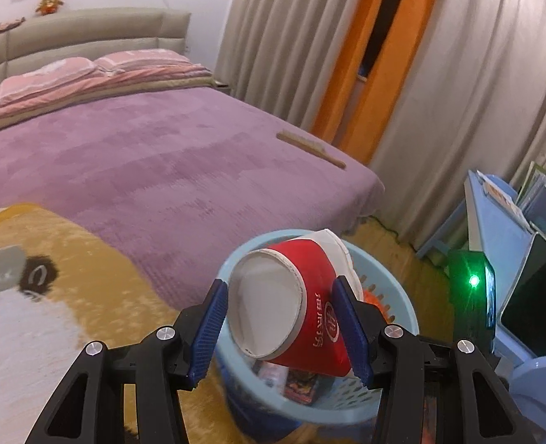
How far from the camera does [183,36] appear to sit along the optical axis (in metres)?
1.75

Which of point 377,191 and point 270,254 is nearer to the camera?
point 270,254

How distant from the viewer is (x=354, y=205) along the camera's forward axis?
3.259 ft

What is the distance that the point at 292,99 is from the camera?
1.91 m

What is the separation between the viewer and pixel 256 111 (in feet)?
4.58

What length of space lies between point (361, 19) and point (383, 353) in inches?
78.39

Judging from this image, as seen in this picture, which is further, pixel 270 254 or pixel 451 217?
pixel 451 217

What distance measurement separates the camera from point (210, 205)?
2.082 ft

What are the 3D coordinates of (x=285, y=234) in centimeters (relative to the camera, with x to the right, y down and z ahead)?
(1.7, 1.8, 35.2)

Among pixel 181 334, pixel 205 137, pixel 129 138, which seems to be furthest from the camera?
pixel 205 137

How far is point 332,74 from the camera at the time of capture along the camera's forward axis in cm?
160.6

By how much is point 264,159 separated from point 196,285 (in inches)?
23.19

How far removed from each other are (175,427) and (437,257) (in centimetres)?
196.0

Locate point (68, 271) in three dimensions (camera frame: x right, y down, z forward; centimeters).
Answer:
(-20.4, 4.9, 18.9)

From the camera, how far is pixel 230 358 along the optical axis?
0.670ft

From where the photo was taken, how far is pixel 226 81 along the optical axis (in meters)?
2.28

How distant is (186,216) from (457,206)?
1.63m

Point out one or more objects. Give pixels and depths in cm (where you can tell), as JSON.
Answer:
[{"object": "light blue basket", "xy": [344, 404]}, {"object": "purple bed", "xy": [158, 167], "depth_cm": 70.6}, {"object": "red paper bowl", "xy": [302, 311], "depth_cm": 10.2}, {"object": "wooden brush", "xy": [310, 149], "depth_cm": 107.1}]
